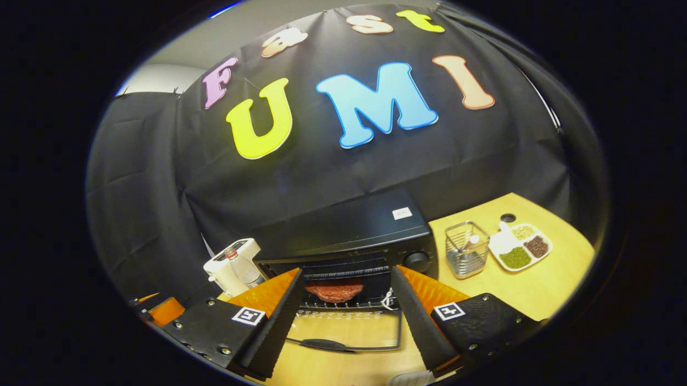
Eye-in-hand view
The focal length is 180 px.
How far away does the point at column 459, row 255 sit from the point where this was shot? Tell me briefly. Looks like 0.255 metres.
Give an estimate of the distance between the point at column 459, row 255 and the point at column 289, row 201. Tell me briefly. roughly 0.580 metres
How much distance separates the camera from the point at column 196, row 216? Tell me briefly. I'd say 0.703 metres.
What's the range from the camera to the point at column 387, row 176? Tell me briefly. Around 0.530 metres.
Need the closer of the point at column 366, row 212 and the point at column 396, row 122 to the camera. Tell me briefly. The point at column 366, row 212, by the look of it.
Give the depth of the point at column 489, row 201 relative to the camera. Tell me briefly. 0.468 metres.
